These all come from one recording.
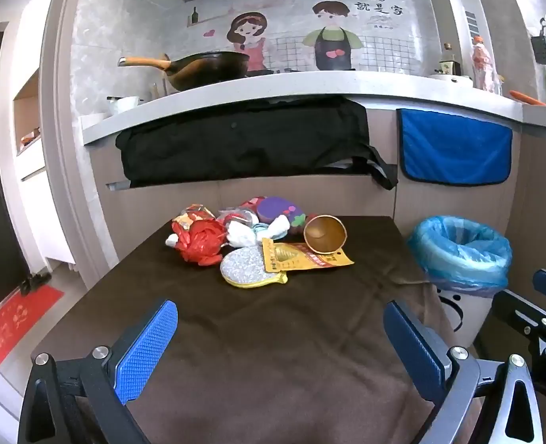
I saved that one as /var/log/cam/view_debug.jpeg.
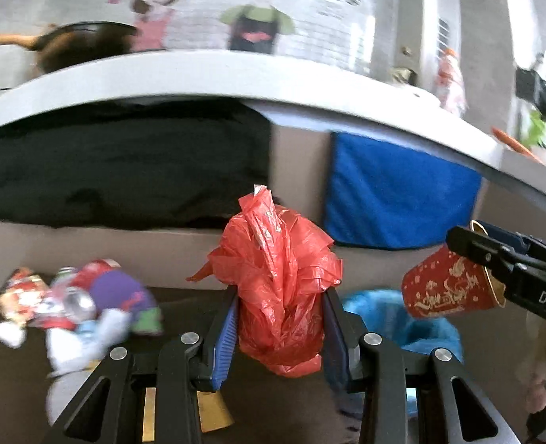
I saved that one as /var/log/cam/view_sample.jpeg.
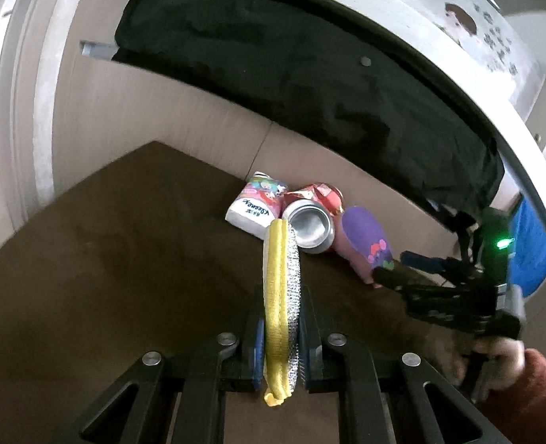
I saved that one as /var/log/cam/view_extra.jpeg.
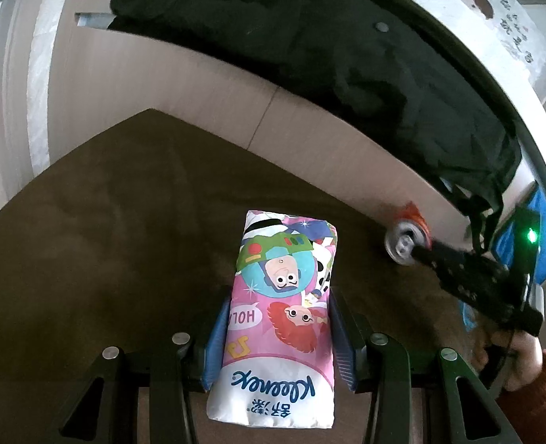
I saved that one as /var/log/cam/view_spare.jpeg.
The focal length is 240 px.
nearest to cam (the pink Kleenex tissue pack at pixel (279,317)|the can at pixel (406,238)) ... The pink Kleenex tissue pack
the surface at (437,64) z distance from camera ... 20 cm
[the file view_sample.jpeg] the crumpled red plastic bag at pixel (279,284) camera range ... 10 cm
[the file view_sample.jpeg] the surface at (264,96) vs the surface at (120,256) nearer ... The surface at (264,96)
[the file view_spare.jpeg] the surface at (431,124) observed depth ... 24 cm
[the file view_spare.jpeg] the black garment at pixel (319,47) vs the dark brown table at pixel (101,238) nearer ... The dark brown table
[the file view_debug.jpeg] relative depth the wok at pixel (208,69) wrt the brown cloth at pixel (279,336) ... 41 cm
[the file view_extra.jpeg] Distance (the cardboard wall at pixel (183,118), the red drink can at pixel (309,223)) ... 24 cm
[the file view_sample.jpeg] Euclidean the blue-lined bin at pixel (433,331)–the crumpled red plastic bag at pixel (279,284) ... 40 cm
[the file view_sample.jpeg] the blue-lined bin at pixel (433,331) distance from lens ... 33 cm
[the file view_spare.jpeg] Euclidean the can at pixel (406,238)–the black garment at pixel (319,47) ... 24 cm
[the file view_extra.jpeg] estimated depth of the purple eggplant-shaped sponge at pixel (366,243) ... 28 cm
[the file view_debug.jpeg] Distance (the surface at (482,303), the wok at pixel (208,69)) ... 97 cm
